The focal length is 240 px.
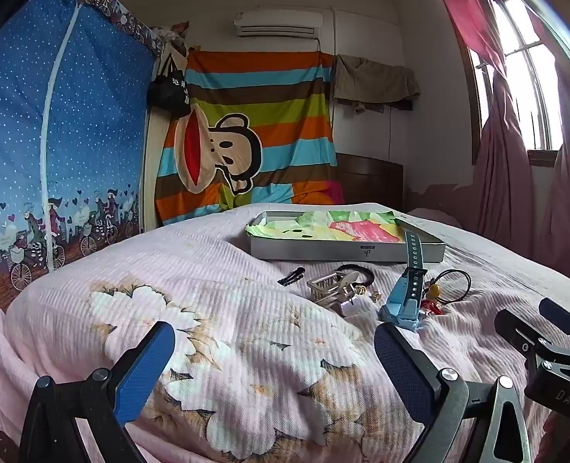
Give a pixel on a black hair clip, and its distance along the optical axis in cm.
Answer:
(292,276), 32.7 cm

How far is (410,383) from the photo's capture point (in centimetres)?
6.4

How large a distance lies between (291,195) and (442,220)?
0.994 metres

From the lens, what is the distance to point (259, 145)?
1.742 meters

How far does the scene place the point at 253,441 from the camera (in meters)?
0.103

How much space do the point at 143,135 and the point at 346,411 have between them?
4.946 feet

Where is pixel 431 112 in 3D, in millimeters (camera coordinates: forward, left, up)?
(1459, -1161, 978)

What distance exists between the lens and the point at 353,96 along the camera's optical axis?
1.736m

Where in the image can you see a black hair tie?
[369,276]

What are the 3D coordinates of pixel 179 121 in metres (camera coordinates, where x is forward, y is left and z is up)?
(1.482, 0.746, 0.819)

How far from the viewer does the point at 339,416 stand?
114mm

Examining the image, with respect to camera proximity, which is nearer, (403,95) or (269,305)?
(269,305)

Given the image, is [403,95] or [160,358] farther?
[403,95]

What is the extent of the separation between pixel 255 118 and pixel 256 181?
0.551 metres

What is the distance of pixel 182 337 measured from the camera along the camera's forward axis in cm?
14.9

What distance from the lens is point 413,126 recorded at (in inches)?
69.31

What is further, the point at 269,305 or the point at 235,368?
the point at 269,305

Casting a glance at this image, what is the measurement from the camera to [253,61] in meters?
1.669

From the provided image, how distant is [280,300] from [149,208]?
149.5 cm
